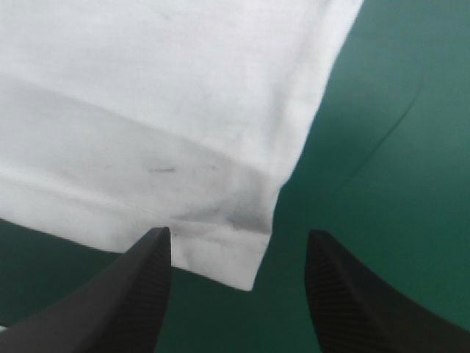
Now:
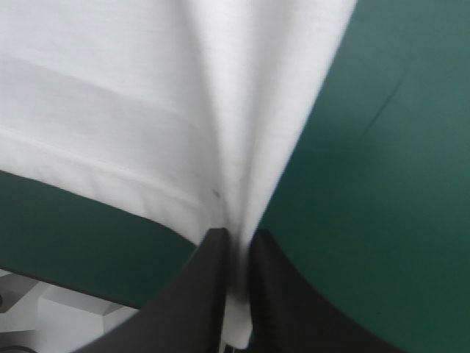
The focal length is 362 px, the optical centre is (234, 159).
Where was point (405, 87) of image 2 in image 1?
[408, 117]
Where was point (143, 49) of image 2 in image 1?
[95, 52]
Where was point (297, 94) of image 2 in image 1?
[285, 120]
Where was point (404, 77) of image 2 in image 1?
[408, 107]
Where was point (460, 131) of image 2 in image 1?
[462, 169]
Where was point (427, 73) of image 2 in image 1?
[435, 104]
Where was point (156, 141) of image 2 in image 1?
[112, 162]
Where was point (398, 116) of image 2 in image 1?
[397, 150]
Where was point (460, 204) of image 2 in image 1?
[452, 245]
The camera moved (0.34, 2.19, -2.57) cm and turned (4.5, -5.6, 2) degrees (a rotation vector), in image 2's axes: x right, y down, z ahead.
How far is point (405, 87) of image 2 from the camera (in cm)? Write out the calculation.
Same point in image 1: (408, 117)
Lens distortion: small
With the camera's turn undone = (408, 117) rotated by (-4.5, 5.6, -2) degrees = (451, 137)
Parallax in y = 137 - 87 = 50 px
Pixels from centre = 137 - 159 = -22 px
Depth = (focal length · move down - pixels from centre · move ahead) / parallax = (362 · 2.19 - (-22) · (-2.57)) / 50 = (792.78 - 56.54) / 50 = 736.24 / 50 = 14.7 cm
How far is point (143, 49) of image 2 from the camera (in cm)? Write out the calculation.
Same point in image 1: (95, 52)
Lens distortion: small
With the camera's turn undone = (95, 52) rotated by (-4.5, 5.6, -2) degrees = (134, 89)
Parallax in y = 89 - 49 = 40 px
Pixels from centre = 89 - 159 = -70 px
Depth = (focal length · move down - pixels from centre · move ahead) / parallax = (362 · 2.19 - (-70) · (-2.57)) / 40 = (792.78 - 179.9) / 40 = 612.88 / 40 = 15.3 cm
